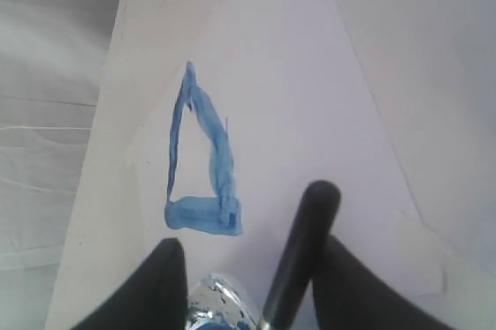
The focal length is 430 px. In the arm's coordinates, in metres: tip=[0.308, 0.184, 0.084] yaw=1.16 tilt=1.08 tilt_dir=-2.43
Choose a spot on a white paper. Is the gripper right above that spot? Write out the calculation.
White paper: pixel (310, 93)
Where the gripper would land: (433, 252)
Offset right in the image ≈ -0.070 m
Offset up in the image ≈ 0.070 m
Image right, in the arm's axes = (cos(yaw), sin(yaw)) = (cos(1.16), sin(1.16)) = (0.399, 0.917)
Image up, in the arm's axes = (-sin(yaw), cos(yaw)) = (-0.917, 0.399)
Move = offset right × image right + offset up × image up = -0.070 × (0.399, 0.917) + 0.070 × (-0.917, 0.399) = (-0.092, -0.036) m
Target = tip + move = (0.308, 0.184) + (-0.092, -0.036) = (0.216, 0.148) m
Length of the move = √((-0.092)² + (-0.036)²) = 0.099 m
Lined up (within 0.02 m)? 0.099 ≥ 0.02, so no
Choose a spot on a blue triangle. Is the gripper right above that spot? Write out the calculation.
Blue triangle: pixel (197, 168)
Where the gripper would land: (433, 252)
Offset right in the image ≈ -0.200 m
Offset up in the image ≈ 0.029 m
Image right, in the arm's axes = (cos(yaw), sin(yaw)) = (cos(1.16), sin(1.16)) = (0.399, 0.917)
Image up, in the arm's axes = (-sin(yaw), cos(yaw)) = (-0.917, 0.399)
Move = offset right × image right + offset up × image up = -0.200 × (0.399, 0.917) + 0.029 × (-0.917, 0.399) = (-0.106, -0.172) m
Target = tip + move = (0.308, 0.184) + (-0.106, -0.172) = (0.202, 0.012) m
Length of the move = √((-0.106)² + (-0.172)²) = 0.202 m
Lined up (within 0.02 m)? 0.202 ≥ 0.02, so no
